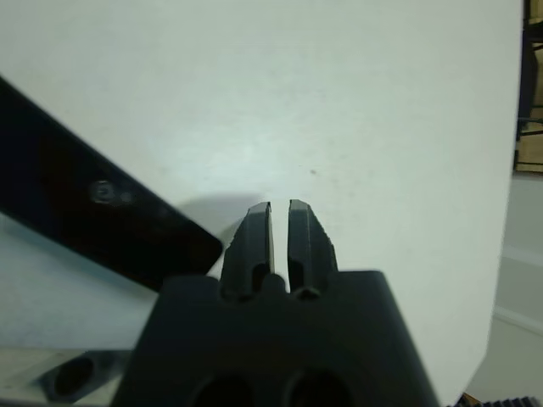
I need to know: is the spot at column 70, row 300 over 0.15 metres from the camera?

No.

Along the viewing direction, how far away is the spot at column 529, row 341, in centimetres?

196.7 centimetres.

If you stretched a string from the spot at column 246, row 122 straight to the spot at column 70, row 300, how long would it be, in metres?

0.097 metres.

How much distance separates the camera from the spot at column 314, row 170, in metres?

0.144 metres.

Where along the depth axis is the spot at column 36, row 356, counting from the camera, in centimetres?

8.4 centimetres.

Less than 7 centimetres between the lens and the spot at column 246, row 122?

No.

